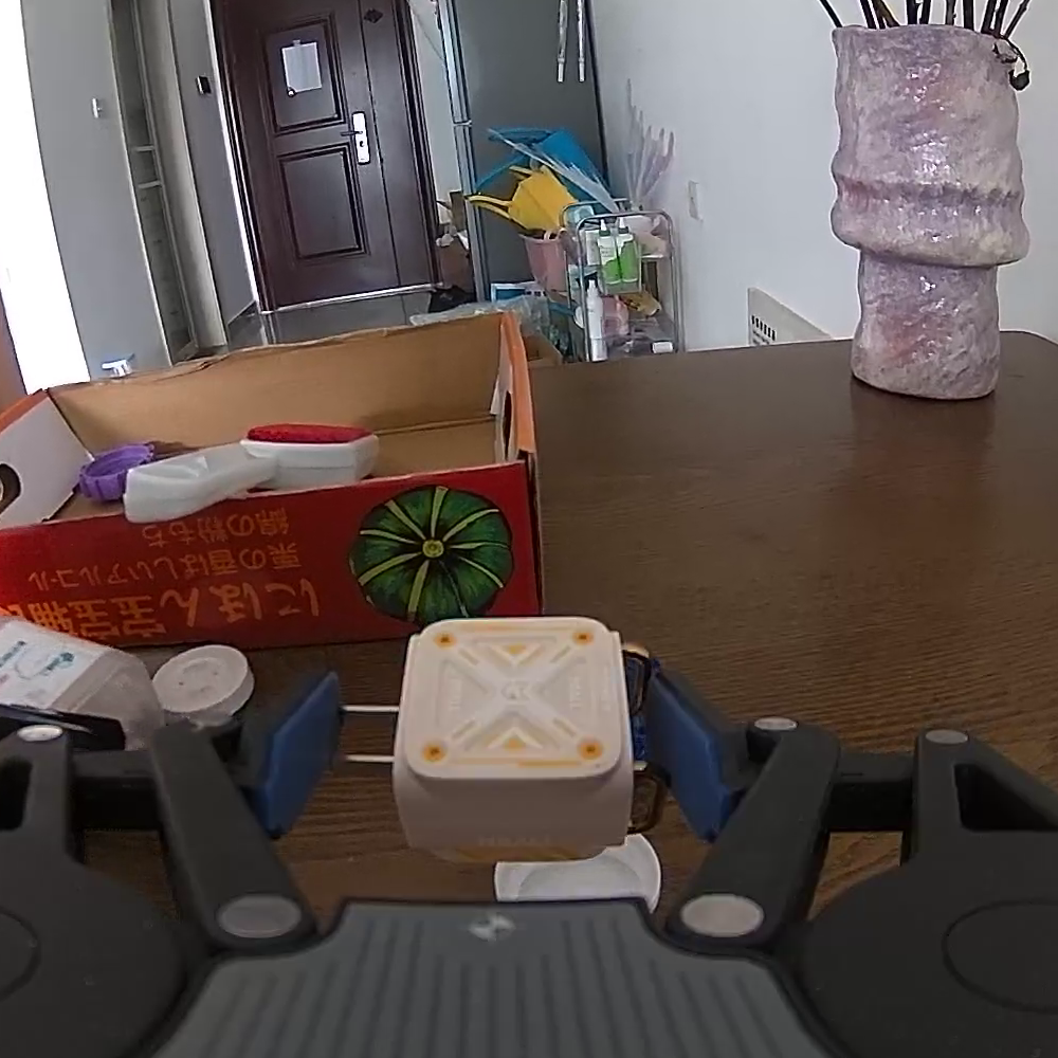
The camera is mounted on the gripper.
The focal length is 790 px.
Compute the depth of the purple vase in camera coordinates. 40.0 centimetres
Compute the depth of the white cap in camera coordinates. 17.9 centimetres
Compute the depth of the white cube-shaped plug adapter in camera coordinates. 12.3 centimetres
